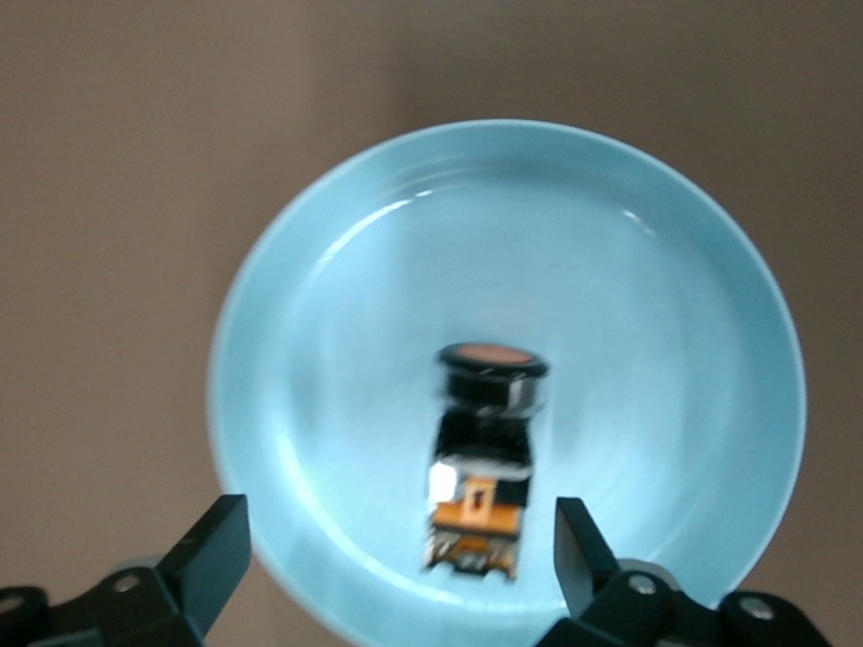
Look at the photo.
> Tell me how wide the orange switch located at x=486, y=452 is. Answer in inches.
1.1 inches or so.
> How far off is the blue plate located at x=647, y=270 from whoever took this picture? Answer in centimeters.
Approximately 16.2 centimeters.
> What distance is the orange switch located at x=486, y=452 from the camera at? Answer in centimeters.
Approximately 15.5 centimeters.
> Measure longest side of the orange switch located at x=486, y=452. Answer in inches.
Probably 2.8 inches.
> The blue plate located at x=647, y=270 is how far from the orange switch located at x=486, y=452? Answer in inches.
Around 3.0 inches.
